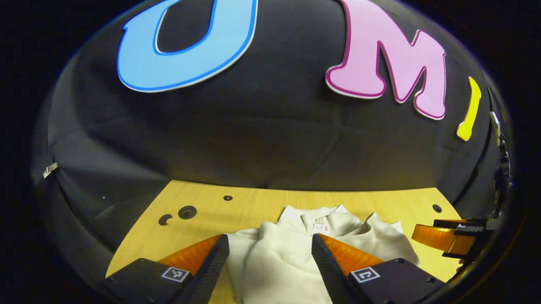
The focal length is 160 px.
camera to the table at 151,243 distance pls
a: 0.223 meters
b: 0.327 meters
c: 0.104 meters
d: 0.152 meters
a
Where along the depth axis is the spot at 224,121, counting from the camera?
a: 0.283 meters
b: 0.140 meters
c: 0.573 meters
a
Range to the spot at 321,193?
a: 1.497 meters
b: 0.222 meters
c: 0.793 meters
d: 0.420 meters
d
